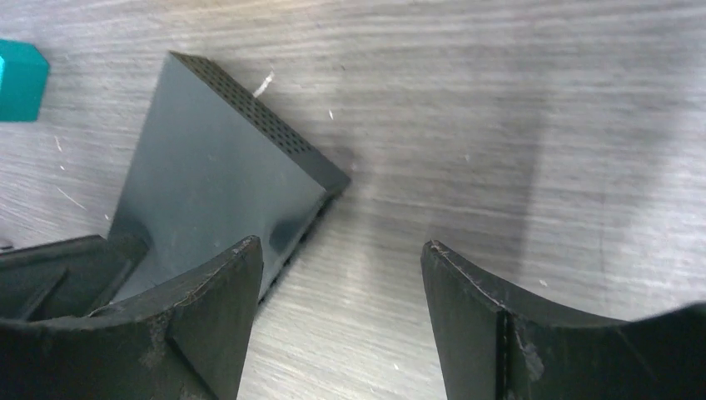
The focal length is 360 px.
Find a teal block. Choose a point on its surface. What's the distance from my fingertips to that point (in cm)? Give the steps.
Where the fingertips would meet: pixel (341, 248), depth ≈ 14.9 cm
Teal block: pixel (22, 62), depth ≈ 23.0 cm
Ahead = object depth − fingertip depth = 23.0 − 14.9 = 8.1 cm
Right of the fingertips ≈ -20.7 cm
Down from the fingertips ≈ -10.9 cm
Straight-line distance = √(ahead² + right² + down²) = √(8.1² + (-20.7)² + (-10.9)²) = 24.8 cm
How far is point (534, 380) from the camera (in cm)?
6.3
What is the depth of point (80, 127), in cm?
24.1
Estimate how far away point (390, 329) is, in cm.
16.6
